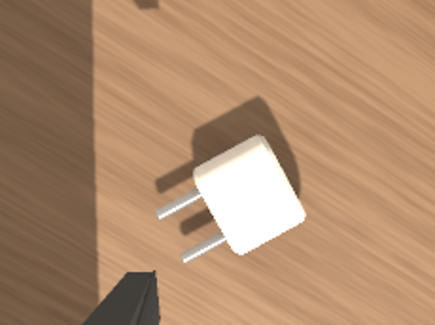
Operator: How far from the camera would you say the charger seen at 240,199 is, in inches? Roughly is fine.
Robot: 8 inches
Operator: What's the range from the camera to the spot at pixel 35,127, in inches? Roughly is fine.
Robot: 9 inches
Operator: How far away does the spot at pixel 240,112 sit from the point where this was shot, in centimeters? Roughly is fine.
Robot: 22 centimeters
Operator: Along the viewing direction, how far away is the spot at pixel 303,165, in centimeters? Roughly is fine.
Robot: 23 centimeters
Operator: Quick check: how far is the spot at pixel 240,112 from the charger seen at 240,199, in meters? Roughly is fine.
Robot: 0.04 meters
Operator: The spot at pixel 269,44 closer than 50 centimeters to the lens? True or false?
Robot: true
